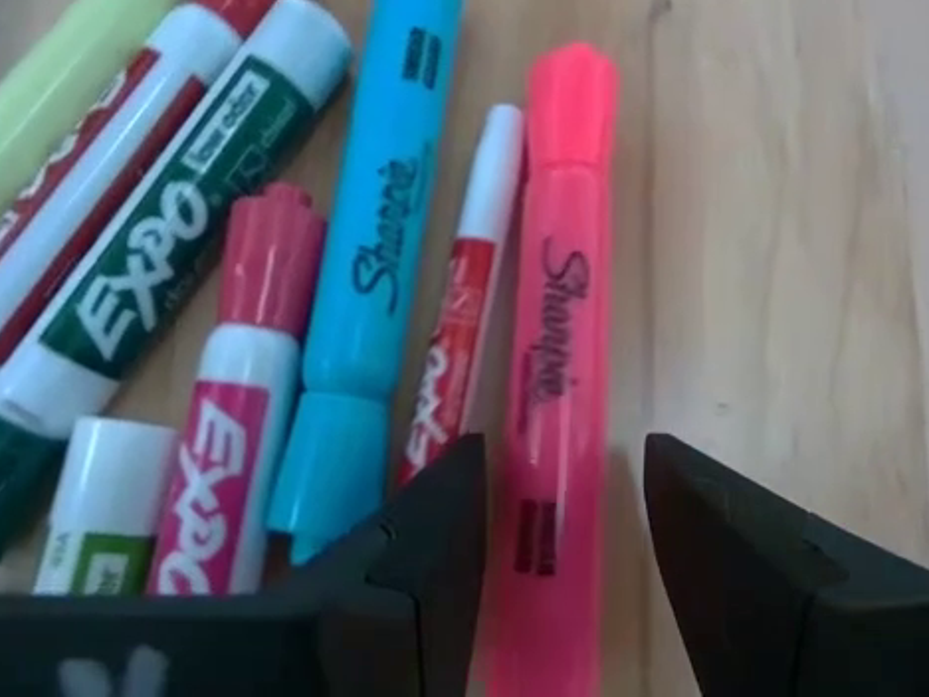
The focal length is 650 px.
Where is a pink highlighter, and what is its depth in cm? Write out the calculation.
Pixel: (557, 381)
Opposite edges: (511, 369), (608, 372)
Apparent span = √((608 - 511)² + (372 - 369)²) = 97 px
True span ≈ 1.7 cm
Depth = focal length × true span / apparent span = 650 × 1.7 / 97 = 11.4 cm
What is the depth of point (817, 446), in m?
0.12
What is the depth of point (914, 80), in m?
0.14
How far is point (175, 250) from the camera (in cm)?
11.5
